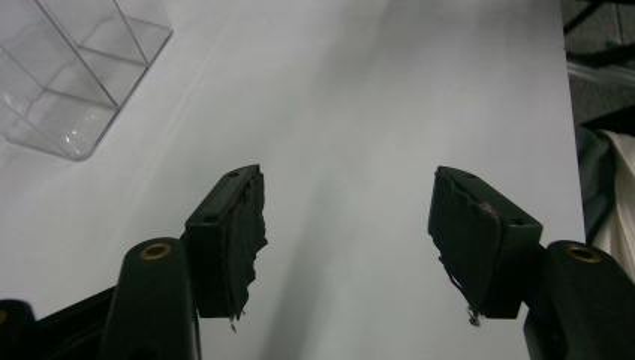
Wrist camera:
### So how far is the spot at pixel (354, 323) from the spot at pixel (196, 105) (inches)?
I'd say 6.9 in.

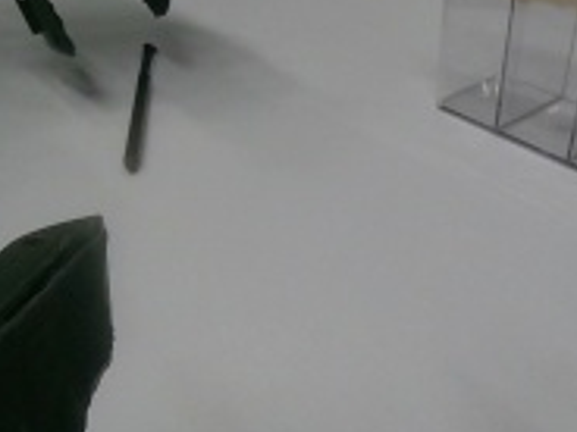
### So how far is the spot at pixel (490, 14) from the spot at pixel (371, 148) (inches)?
I'd say 3.3 in.

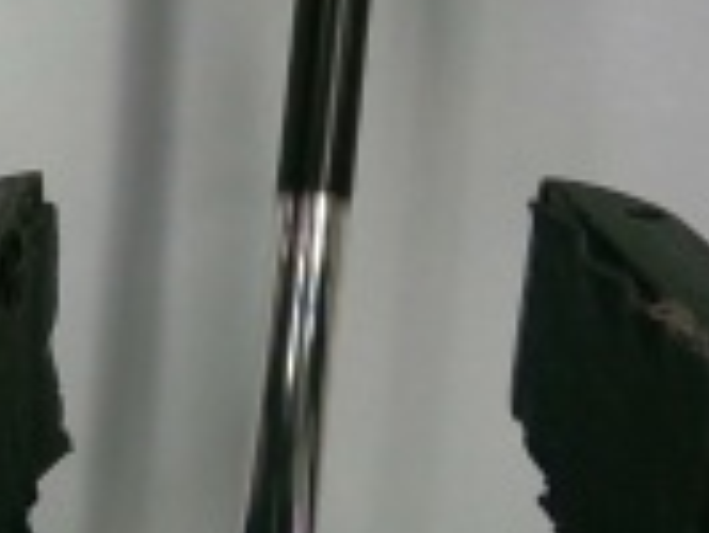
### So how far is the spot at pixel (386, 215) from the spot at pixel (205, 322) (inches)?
I'd say 1.2 in.

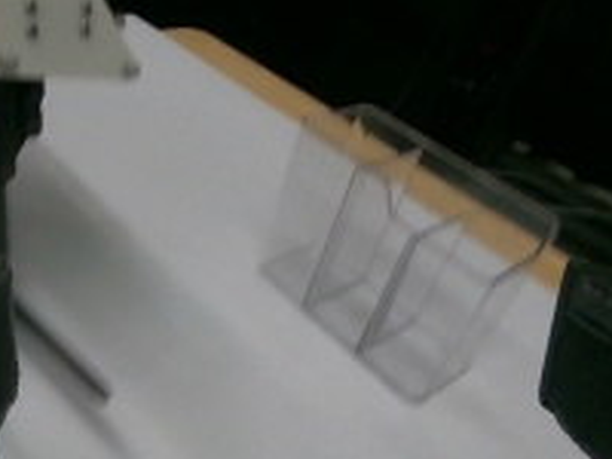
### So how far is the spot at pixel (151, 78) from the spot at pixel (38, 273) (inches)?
I'd say 11.5 in.

